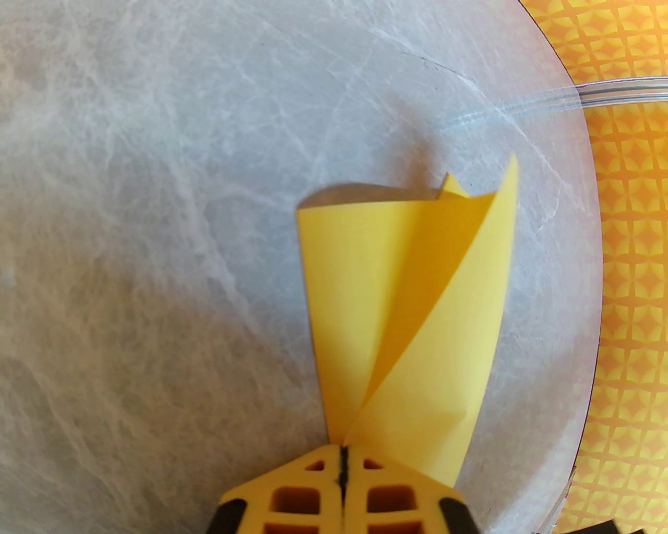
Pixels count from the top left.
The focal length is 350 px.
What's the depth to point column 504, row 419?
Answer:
17.2 cm or so.
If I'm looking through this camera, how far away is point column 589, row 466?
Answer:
Looks like 45.6 cm.
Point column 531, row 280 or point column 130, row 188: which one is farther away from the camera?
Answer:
Point column 531, row 280 lies farther out.
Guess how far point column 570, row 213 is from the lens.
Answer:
26.0 cm, roughly.
